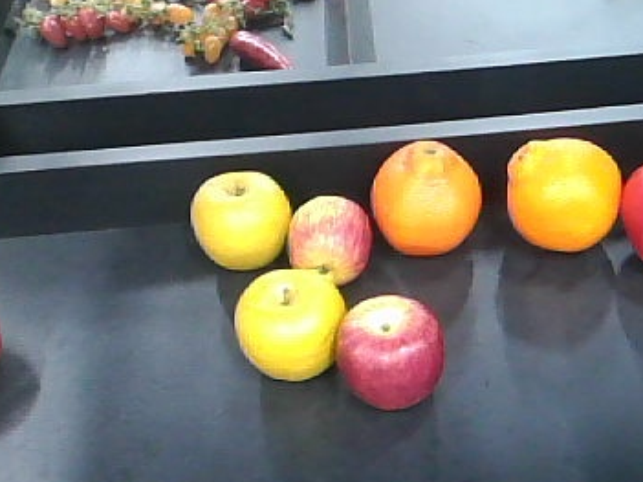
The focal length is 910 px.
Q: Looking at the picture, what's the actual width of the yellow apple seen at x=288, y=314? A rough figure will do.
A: approximately 72 millimetres
